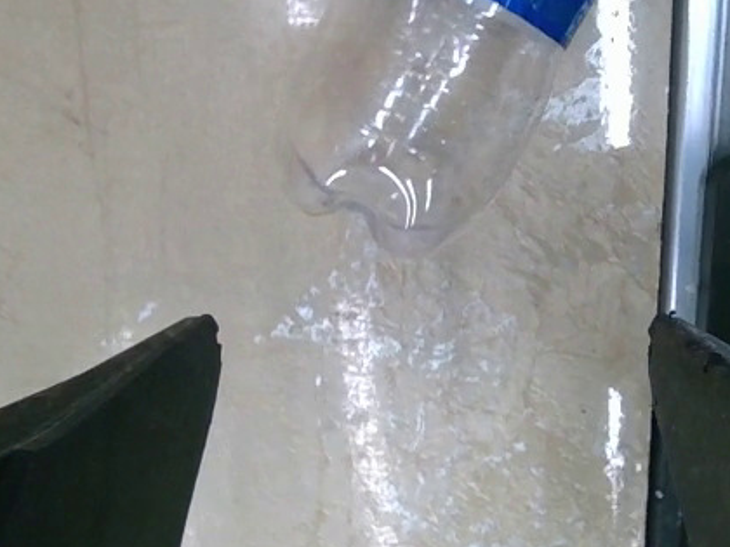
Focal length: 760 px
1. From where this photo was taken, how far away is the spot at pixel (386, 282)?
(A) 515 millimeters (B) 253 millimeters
B
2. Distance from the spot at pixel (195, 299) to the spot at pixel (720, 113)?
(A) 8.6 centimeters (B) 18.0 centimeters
B
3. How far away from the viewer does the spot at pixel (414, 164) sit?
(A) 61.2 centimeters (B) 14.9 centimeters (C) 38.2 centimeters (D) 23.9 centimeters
D
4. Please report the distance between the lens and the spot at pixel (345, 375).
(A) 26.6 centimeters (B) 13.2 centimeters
A
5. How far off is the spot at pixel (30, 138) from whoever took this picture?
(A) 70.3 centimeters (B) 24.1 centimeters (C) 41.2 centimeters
B
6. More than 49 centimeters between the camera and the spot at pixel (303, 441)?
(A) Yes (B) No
B
